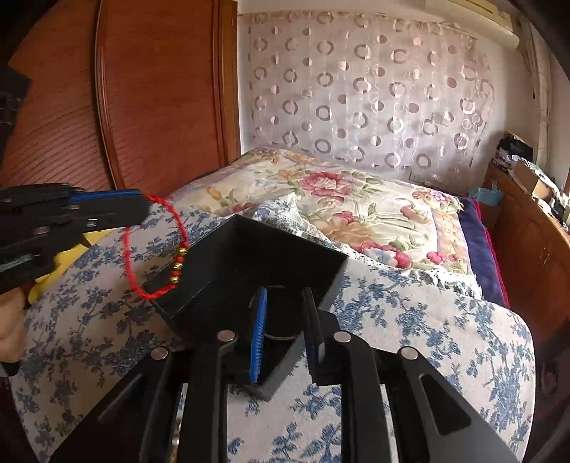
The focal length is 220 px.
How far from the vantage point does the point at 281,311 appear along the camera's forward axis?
0.639 ft

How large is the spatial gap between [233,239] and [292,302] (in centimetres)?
9.1

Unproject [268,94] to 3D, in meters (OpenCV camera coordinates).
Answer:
(-0.151, -1.387, 1.750)

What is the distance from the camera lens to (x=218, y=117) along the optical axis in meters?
1.102

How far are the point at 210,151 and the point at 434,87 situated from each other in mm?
1773

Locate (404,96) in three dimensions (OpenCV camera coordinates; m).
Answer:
(0.973, -1.159, 1.291)

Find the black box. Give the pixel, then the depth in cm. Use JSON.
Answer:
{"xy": [249, 264], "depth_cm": 23.5}

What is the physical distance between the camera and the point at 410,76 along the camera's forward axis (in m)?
1.153

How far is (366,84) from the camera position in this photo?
1369mm

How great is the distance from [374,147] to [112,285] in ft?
6.490

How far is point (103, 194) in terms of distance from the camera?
0.091 metres

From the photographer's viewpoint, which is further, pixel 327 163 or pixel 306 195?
pixel 327 163

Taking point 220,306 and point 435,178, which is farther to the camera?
point 435,178

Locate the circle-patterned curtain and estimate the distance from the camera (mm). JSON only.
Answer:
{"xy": [356, 89], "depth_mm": 1432}

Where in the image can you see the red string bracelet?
(157, 249)

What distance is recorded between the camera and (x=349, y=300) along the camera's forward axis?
208 mm

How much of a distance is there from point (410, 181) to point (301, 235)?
1632 mm

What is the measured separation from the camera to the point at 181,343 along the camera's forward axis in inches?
6.63

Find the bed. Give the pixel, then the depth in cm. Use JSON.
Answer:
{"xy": [410, 321], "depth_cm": 18.1}

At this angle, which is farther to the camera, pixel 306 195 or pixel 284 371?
pixel 306 195

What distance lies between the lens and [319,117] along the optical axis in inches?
67.79
